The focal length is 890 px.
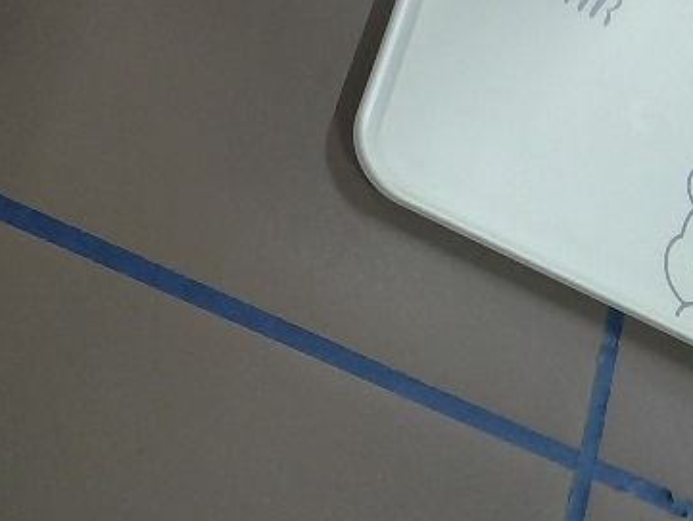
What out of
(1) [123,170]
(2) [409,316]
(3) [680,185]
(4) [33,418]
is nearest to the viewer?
(4) [33,418]

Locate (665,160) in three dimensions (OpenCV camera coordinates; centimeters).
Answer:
(16.6, -5.3, 48.8)

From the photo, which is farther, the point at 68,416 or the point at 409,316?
the point at 409,316

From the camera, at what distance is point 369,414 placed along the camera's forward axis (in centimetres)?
39.8

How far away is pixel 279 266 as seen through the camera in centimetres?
39.1

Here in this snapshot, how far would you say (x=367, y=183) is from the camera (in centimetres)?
41.5

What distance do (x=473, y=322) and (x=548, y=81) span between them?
134 mm

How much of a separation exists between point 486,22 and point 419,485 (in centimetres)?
22.8

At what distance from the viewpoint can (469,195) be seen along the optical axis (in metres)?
0.433

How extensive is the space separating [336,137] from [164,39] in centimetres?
9.1

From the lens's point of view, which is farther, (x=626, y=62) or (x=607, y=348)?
(x=626, y=62)

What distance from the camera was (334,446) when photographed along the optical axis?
15.30 inches

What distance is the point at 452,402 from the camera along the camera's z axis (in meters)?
0.415

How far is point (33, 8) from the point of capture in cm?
36.3

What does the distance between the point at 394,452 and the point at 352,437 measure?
0.021 metres

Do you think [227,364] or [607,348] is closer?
[227,364]

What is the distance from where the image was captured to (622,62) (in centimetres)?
48.8

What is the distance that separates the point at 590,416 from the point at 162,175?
0.757ft

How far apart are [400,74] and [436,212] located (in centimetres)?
7.0

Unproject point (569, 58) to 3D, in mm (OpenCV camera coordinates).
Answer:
(115, -105, 474)

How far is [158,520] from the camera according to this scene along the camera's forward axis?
35.3cm

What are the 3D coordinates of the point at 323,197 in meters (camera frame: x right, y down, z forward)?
(-0.010, -0.029, 0.405)

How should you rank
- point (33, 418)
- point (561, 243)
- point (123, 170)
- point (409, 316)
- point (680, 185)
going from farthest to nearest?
point (680, 185), point (561, 243), point (409, 316), point (123, 170), point (33, 418)
